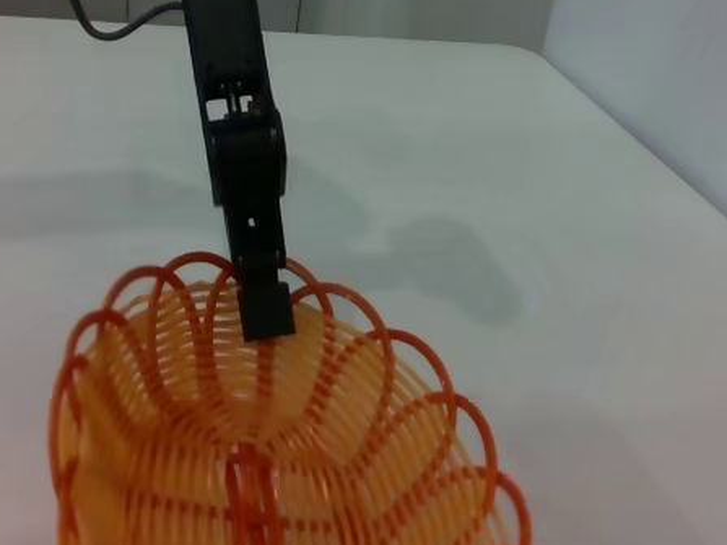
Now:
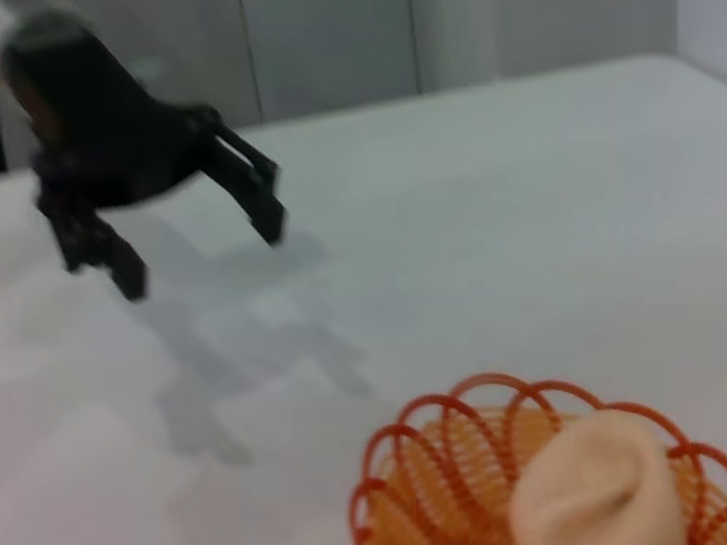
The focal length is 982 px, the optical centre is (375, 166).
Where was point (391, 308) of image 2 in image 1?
[176, 240]
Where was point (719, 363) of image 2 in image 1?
[494, 360]
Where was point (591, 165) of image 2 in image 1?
[423, 140]
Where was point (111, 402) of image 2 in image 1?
out of view
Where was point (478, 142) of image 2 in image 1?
[318, 92]
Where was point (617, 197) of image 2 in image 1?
[440, 177]
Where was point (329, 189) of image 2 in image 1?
[146, 105]
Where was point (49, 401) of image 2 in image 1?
out of view
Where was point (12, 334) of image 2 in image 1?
out of view
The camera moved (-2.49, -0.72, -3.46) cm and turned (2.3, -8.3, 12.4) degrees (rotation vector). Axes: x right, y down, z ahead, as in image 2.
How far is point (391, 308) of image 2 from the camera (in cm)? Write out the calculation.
Match in image 1: (176, 240)
Lens distortion: small
Without the rotation = (176, 240) rotated by (-2.3, 8.3, -12.4) degrees = (344, 303)
Parallax in x = 344 - 391 = -47 px
Pixels from centre = 344 - 375 = -31 px
Depth = (focal length * move right - pixels from centre * move ahead) / parallax = (982 * (-2.49) - (-31) * (-3.46)) / (-47) = (-2445.18 - 107.26) / (-47) = -2552.44 / (-47) = 54.3 cm
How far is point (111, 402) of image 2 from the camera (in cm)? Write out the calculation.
Match in image 1: out of view, so can't triangulate
Depth: about 49.2 cm
